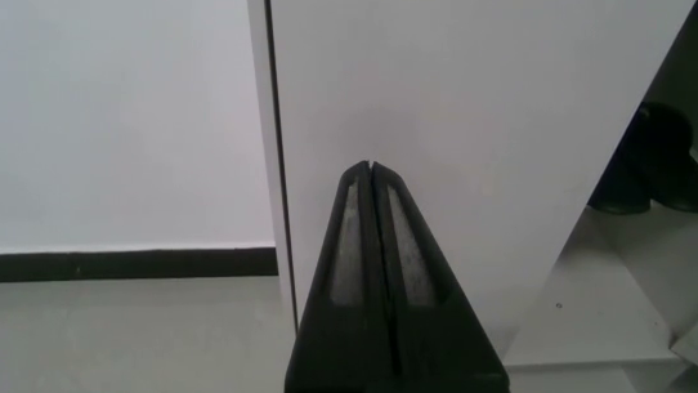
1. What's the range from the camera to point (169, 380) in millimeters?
654
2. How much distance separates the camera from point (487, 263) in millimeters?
394
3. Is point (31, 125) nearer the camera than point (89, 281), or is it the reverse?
point (31, 125)
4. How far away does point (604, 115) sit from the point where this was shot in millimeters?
297
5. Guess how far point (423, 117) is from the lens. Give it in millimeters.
282
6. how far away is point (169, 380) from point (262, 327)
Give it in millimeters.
162
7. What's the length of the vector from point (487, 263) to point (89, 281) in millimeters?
723
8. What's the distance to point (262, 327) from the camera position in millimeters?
722
